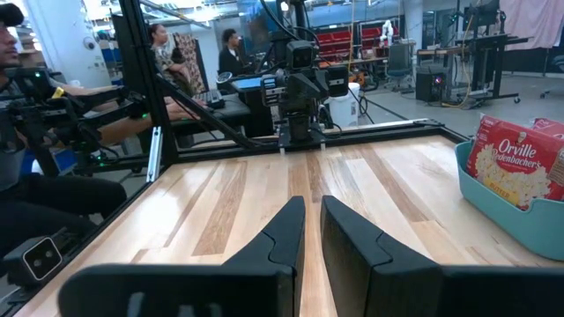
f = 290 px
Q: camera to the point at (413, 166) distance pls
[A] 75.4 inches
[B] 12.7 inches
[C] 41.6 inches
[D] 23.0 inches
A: [D]
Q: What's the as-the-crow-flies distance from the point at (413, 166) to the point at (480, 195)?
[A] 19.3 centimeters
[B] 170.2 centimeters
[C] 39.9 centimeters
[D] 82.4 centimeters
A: [A]
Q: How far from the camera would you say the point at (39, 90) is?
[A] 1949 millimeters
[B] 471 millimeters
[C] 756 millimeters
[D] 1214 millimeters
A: [C]
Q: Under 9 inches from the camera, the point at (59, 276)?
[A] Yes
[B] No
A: [B]
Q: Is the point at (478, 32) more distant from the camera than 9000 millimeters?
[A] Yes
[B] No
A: [B]
